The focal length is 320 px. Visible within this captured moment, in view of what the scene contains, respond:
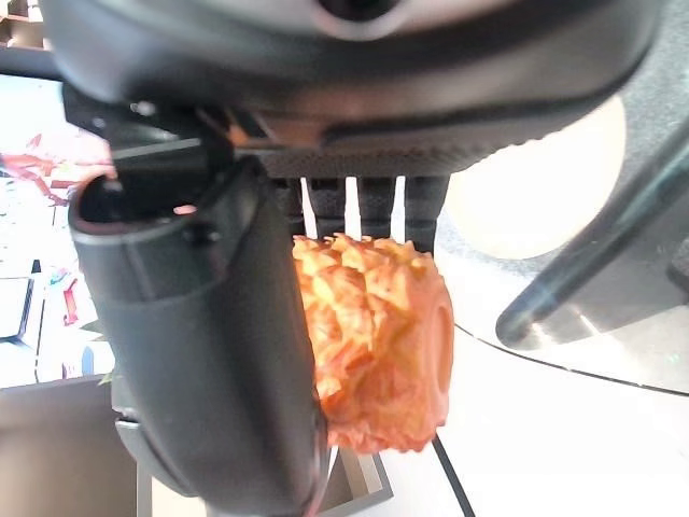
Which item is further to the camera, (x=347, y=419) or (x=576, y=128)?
(x=576, y=128)

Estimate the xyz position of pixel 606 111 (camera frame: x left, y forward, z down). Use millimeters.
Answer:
(-183, 225, -109)

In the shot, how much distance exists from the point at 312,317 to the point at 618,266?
0.803ft

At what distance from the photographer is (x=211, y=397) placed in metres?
0.057

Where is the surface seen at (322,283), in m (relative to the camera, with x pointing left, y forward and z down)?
(0.007, 0.104, 0.005)

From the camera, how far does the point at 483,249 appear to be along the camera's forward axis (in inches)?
12.70

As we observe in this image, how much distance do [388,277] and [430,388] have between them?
36 millimetres

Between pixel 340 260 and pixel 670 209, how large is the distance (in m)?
0.226

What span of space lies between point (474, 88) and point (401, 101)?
1.0cm

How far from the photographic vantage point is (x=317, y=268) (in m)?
0.108

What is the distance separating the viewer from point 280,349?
6.1 centimetres

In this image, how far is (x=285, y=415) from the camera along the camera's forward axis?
0.066 m

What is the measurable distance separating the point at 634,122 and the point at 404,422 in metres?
0.259

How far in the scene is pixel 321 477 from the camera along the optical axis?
0.273 feet

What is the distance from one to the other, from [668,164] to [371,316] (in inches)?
9.20

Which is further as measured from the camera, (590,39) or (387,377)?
(387,377)

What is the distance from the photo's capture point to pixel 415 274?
0.104 meters

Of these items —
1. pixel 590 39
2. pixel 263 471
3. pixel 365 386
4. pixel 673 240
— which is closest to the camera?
pixel 590 39

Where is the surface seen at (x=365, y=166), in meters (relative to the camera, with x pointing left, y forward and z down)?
(-0.005, 0.081, -0.026)

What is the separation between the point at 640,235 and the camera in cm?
21.4

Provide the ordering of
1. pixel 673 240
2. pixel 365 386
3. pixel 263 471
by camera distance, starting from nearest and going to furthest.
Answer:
pixel 263 471 < pixel 365 386 < pixel 673 240

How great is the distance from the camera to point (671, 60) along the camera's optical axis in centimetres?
20.2
